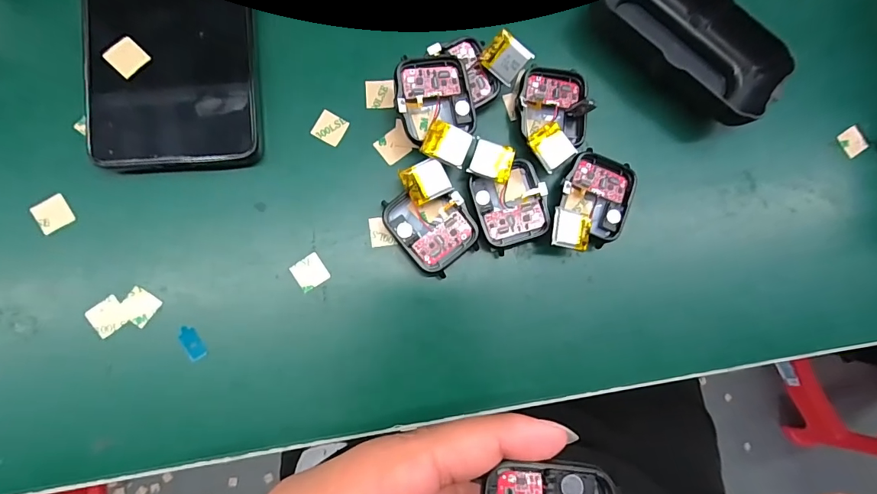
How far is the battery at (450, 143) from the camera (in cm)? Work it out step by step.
Endpoints: (425, 134), (468, 152)
Real span ≈ 2.2 cm
Apparent span = √((468 - 425)² + (152 - 134)²) = 47 px
Focal length ≈ 430 px
Distance from the camera = focal length · real span / apparent span = 430 · 2.2 / 47 = 20.1 cm
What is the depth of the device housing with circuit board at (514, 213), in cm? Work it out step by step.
Endpoints: (472, 174), (500, 256)
Real span ≈ 4.6 cm
Apparent span = √((500 - 472)² + (256 - 174)²) = 87 px
Distance from the camera = focal length · real span / apparent span = 430 · 4.6 / 87 = 22.7 cm
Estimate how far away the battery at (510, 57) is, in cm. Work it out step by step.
Endpoints: (491, 41), (523, 69)
Real span ≈ 2.2 cm
Apparent span = √((523 - 491)² + (69 - 41)²) = 43 px
Distance from the camera = focal length · real span / apparent span = 430 · 2.2 / 43 = 22.0 cm
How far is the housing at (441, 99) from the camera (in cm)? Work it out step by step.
Endpoints: (419, 57), (419, 146)
Real span ≈ 4.5 cm
Apparent span = 146 - 57 = 89 px
Distance from the camera = focal length · real span / apparent span = 430 · 4.5 / 89 = 21.7 cm
